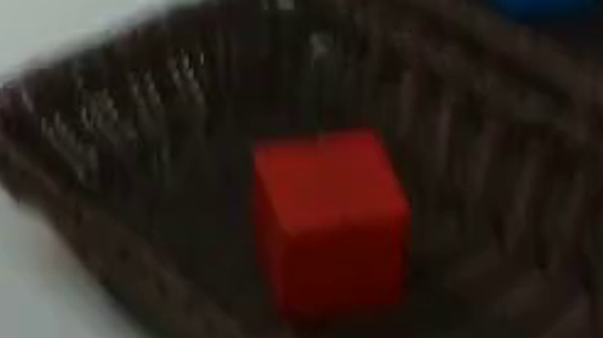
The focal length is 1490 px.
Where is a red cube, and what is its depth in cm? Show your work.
Location: (332, 211)
Opposite edges: (321, 138), (345, 313)
Span in the image = √((345 - 321)² + (313 - 138)²) = 177 px
Physical span ≈ 6.7 cm
Distance = focal length × physical span / span in the image = 1490 × 6.7 / 177 = 56.4 cm
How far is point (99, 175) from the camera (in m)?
0.633
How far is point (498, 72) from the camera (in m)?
0.611
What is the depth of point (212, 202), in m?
0.625
